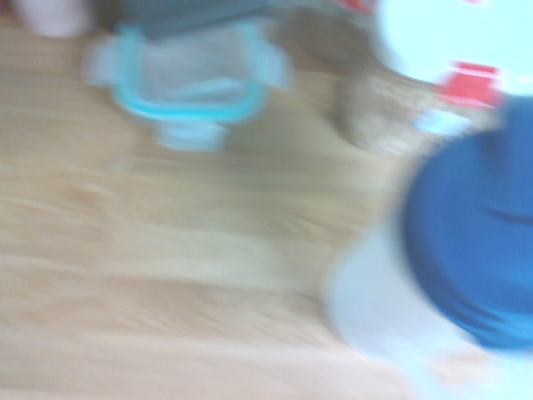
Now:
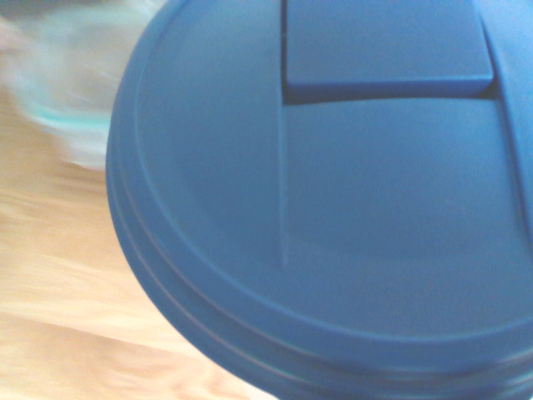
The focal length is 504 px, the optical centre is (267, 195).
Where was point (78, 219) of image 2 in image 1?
[157, 192]
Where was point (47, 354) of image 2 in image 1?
[159, 302]
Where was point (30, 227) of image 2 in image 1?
[117, 201]
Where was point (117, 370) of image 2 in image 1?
[217, 307]
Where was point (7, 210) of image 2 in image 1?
[93, 189]
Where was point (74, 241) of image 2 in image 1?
[158, 210]
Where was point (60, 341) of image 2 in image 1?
[167, 291]
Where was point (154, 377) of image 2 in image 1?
[247, 310]
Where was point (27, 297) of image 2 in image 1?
[131, 260]
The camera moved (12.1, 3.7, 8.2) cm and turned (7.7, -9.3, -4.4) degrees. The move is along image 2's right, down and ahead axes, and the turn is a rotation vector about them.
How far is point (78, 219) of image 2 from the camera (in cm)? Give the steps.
Same point in image 1: (157, 192)
Lens distortion: small
Corrected for the turn = (157, 192) rotated by (-7.7, 9.3, 4.4) degrees = (238, 254)
Disparity in x = 238 - 78 = 160 px
Pixels from centre = 238 - 267 = -29 px
Depth = (focal length * move right - pixels from centre * move ahead) / disparity = (504 * 12.1 - (-29) * 8.2) / 160 = (6098.4 - (-237.8)) / 160 = 6336.2 / 160 = 39.6 cm
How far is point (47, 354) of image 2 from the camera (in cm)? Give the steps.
Same point in image 1: (159, 302)
Lens distortion: small
Corrected for the turn = (159, 302) rotated by (-7.7, 9.3, 4.4) degrees = (229, 366)
Disparity in x = 229 - 47 = 182 px
Pixels from centre = 229 - 267 = -38 px
Depth = (focal length * move right - pixels from centre * move ahead) / disparity = (504 * 12.1 - (-38) * 8.2) / 182 = (6098.4 - (-311.6)) / 182 = 6410 / 182 = 35.2 cm
